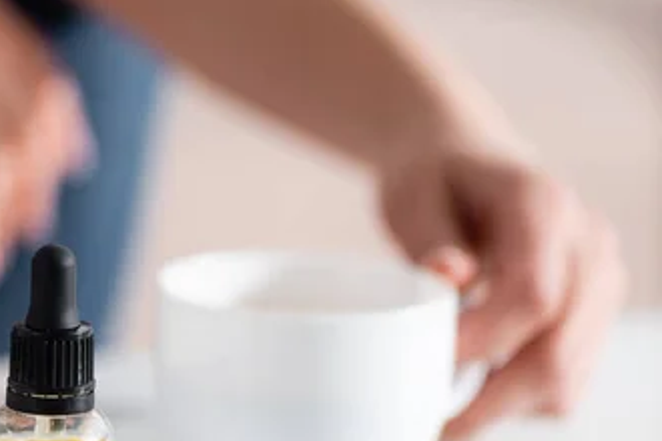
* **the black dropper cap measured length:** 1.8 in
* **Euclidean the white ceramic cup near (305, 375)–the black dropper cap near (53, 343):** 4.1 in
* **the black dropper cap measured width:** 0.9 in
